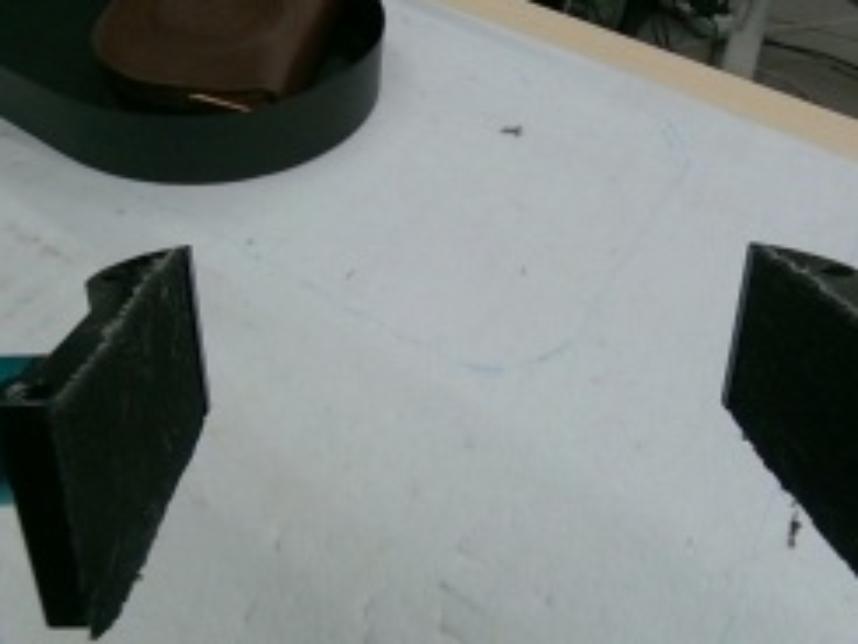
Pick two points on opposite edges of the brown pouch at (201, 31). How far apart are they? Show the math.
Actual size: about 9.4 cm
Edge pixels: (96, 31), (330, 31)
Size in the image = 330 - 96 = 234 px
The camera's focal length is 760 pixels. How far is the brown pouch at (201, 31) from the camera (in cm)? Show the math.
Depth = focal length * actual size / size in the image = 760 * 9.4 / 234 = 30.5 cm
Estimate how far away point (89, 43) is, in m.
0.34
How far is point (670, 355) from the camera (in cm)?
24.4
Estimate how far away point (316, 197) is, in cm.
28.4
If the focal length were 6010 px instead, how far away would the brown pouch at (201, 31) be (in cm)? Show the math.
Depth = focal length * actual size / size in the image = 6010 * 9.4 / 234 = 241.4 cm
